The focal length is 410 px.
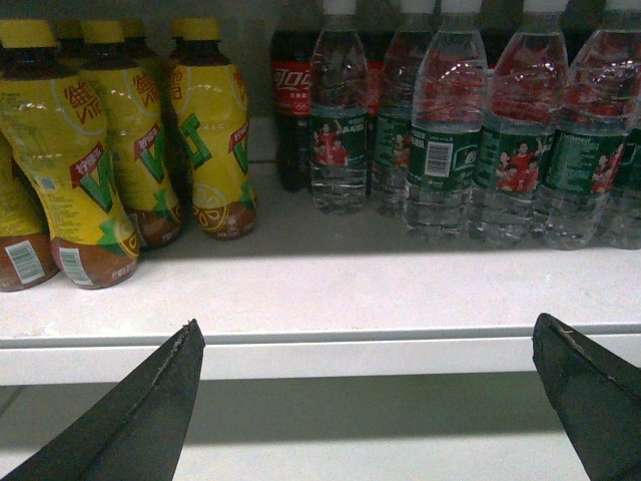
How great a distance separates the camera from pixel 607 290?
35.0 centimetres

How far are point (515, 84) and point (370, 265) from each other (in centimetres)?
20.0

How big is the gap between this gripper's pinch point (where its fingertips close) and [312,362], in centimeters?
21.7

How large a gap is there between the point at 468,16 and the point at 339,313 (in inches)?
10.65

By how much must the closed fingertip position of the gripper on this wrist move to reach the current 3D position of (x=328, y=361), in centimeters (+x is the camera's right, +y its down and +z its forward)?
(-1.0, 6.1, 20.7)

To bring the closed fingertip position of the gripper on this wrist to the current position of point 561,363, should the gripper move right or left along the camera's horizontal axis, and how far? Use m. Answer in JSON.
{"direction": "right", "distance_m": 0.043}

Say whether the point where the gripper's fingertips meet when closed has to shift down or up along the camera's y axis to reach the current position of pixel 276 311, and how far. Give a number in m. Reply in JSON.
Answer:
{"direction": "down", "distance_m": 0.026}

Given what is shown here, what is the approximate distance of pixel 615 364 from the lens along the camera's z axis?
79 millimetres

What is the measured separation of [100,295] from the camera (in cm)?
34.3

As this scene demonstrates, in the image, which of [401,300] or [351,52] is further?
[351,52]

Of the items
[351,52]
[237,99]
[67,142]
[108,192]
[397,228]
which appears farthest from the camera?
[397,228]

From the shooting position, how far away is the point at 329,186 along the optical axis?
461 mm

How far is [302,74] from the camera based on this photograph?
44.4 centimetres

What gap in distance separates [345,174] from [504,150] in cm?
16.6

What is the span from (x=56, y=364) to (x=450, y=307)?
1.001ft

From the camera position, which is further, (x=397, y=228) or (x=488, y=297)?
(x=397, y=228)

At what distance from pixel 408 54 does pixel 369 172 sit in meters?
0.138

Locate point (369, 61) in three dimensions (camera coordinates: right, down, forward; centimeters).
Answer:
(4.1, -19.7, 41.9)

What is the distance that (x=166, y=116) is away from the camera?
0.375 metres

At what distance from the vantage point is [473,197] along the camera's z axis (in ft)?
1.320

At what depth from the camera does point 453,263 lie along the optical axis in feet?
1.281

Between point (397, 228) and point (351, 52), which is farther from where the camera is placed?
point (397, 228)

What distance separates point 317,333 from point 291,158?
10.46 inches

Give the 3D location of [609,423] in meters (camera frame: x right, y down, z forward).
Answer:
(0.054, 0.033, 0.078)

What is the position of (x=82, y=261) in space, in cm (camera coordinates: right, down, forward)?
(-20.0, 0.8, 32.7)

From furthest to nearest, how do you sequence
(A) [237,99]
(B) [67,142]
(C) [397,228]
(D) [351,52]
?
(C) [397,228] → (D) [351,52] → (A) [237,99] → (B) [67,142]

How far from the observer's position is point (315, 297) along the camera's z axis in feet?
1.129
